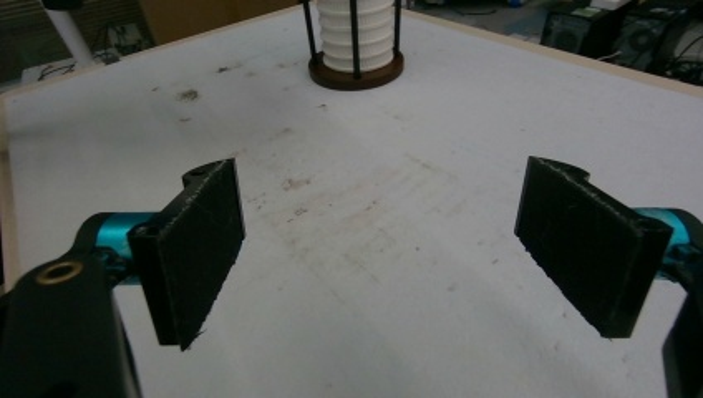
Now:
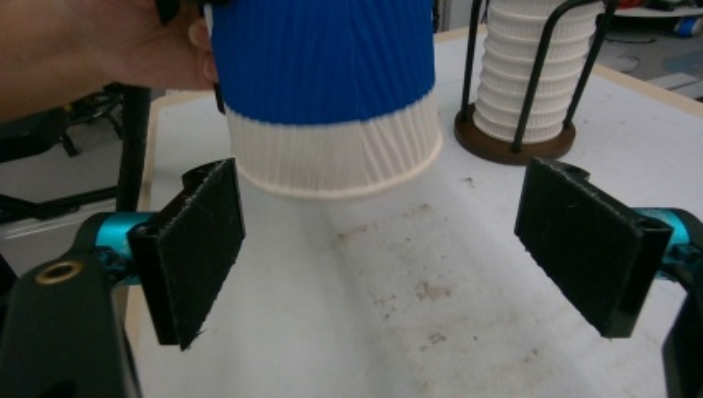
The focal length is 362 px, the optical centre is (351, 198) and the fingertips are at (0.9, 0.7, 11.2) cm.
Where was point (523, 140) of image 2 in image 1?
[361, 68]
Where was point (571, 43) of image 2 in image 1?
out of view
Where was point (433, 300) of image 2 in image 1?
[296, 189]
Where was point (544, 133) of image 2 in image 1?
[378, 61]
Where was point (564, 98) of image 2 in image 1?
[386, 28]
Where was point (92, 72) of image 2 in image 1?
out of view
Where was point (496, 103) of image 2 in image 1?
[334, 39]
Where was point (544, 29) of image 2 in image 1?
out of view
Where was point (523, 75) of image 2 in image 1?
[347, 11]
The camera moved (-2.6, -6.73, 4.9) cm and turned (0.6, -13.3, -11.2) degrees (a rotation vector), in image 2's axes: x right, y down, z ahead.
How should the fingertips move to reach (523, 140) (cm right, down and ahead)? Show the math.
Same point in image 1: (361, 68)
Lens distortion: small
With the camera's turn undone = (361, 68) rotated by (-0.6, 13.3, 11.2) degrees = (473, 80)
Disparity in y = 80 − 140 = -60 px
Pixels from centre = 80 − 198 = -118 px
Depth = (focal length × move down − pixels from centre × move ahead) / disparity = (362 × (-6.73) − (-118) × 4.9) / (-60) = (-2436.26 − (-578.2)) / (-60) = -1858.06 / (-60) = 31.0 cm
Right of the camera = (x − centre x) × depth / focal length = (523 − 351) × 31.0 / 362 = 14.7 cm
Down from the camera = (y − centre y) × depth / focal length = (140 − 198) × 31.0 / 362 = -5.0 cm
From the fingertips = (right, down, depth) − fingertips = (14.7, -5.0, 31.0) − (0.9, 0.7, 11.2) = (13.8, -5.7, 19.8) cm
Would the fingertips close on that exact spot? no
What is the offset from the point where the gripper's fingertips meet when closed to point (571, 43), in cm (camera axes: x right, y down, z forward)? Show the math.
Same point in image 1: out of view, so can't triangulate
Depth by eye ≈ 26.0 cm
Right of the camera ≈ 16.0 cm
Down from the camera ≈ -11.2 cm
From the fingertips = (right, down, depth) − fingertips = (16.0, -11.2, 26.0) − (0.9, 0.7, 11.2) = (15.1, -11.9, 14.8) cm
Would the fingertips close on that exact spot? no
